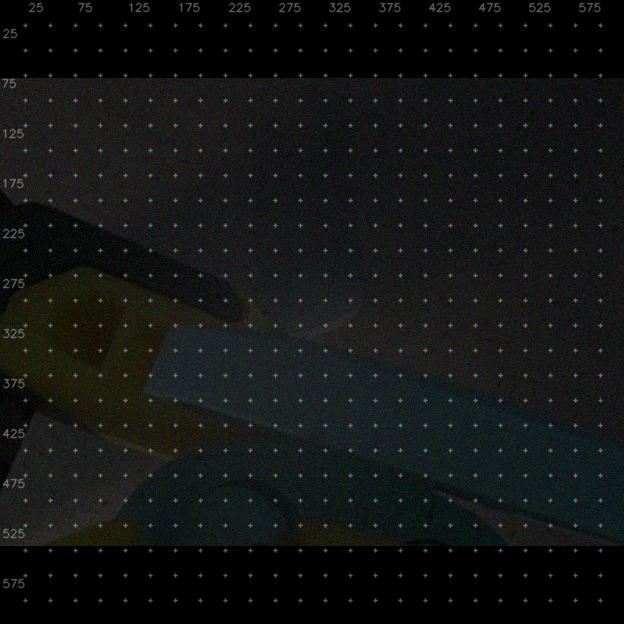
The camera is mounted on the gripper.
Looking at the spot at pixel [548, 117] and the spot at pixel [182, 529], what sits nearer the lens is the spot at pixel [182, 529].
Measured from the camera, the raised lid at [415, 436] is 74 mm away.
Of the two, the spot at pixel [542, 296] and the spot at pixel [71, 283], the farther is the spot at pixel [542, 296].
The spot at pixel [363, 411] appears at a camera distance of 73 mm.
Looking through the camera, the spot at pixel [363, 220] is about 429 mm away.
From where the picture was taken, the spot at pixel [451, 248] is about 419 mm away.
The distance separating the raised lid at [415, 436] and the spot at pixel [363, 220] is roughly 362 mm.
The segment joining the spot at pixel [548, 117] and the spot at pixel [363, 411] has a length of 402 mm.
